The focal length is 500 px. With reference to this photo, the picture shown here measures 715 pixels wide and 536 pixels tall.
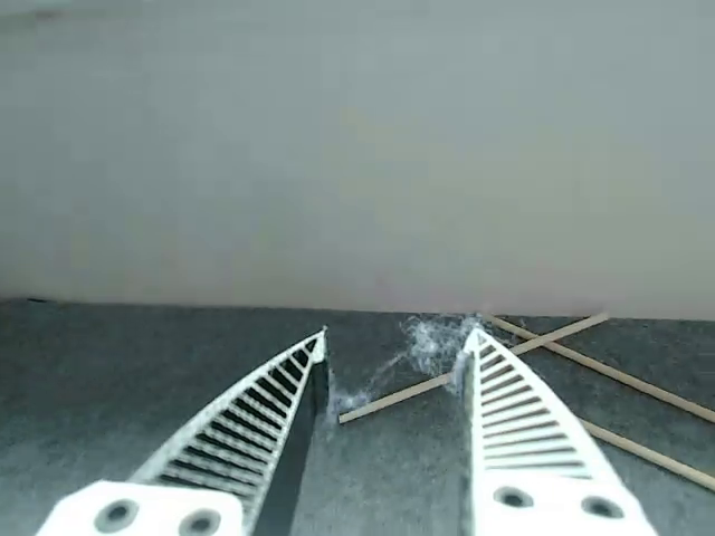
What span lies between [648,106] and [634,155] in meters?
0.029

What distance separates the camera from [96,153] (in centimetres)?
35.0

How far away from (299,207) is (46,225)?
21.3 centimetres

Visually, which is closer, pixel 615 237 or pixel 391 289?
pixel 615 237

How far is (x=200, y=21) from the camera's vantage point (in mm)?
281

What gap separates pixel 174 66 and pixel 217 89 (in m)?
0.027

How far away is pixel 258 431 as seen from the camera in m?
0.098

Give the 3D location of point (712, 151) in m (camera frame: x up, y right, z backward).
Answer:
(0.064, 0.197, -0.280)

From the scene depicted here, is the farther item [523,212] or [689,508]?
[523,212]

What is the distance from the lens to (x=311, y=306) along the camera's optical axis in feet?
1.336

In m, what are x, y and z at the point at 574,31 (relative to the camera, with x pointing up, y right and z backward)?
(0.119, 0.109, -0.255)

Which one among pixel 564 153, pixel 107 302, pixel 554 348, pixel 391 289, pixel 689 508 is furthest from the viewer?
pixel 107 302

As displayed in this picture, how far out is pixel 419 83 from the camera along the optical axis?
284 millimetres

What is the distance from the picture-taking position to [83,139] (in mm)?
344

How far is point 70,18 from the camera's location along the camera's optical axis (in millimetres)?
290

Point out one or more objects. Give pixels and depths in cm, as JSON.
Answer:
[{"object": "pale wall", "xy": [358, 145], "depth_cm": 31.5}]

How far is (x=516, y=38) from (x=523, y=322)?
0.190m

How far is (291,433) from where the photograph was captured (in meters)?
0.100
